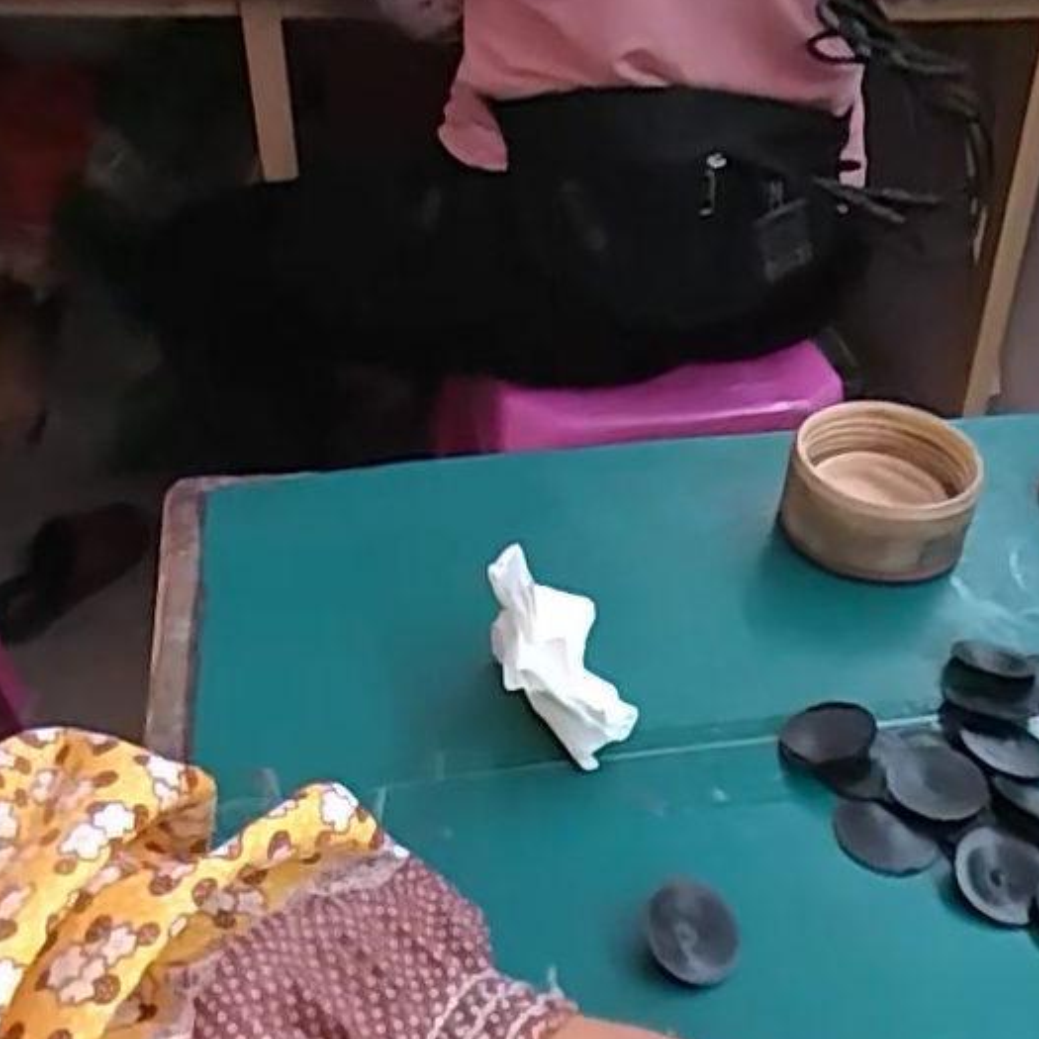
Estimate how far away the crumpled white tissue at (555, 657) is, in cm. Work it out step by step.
Edges: (487, 567), (635, 727)
Real size ≈ 6.5 cm
Size in the image = √((635 − 487)² + (727 − 567)²) = 218 px
Focal length ≈ 1210 px
Depth = focal length × real size ÷ size in the image = 1210 × 6.5 ÷ 218 = 36.1 cm
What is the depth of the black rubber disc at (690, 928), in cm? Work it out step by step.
Edges: (690, 880), (690, 989)
Real size ≈ 2.8 cm
Size in the image = 989 − 880 = 109 px
Depth = focal length × real size ÷ size in the image = 1210 × 2.8 ÷ 109 = 31.1 cm
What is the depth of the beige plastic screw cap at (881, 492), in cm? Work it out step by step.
Edges: (781, 492), (980, 492)
Real size ≈ 7.3 cm
Size in the image = 980 − 781 = 199 px
Depth = focal length × real size ÷ size in the image = 1210 × 7.3 ÷ 199 = 44.4 cm
